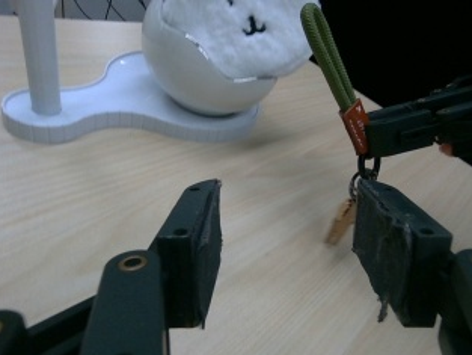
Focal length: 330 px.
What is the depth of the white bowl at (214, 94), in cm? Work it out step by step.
Physical span ≈ 11.4 cm
Edge pixels: (142, 34), (251, 107)
Span in the image = √((251 - 142)² + (107 - 34)²) = 131 px
Distance = focal length · physical span / span in the image = 330 · 11.4 / 131 = 28.7 cm
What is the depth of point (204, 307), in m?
0.080
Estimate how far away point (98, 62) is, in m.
0.364
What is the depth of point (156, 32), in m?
0.268
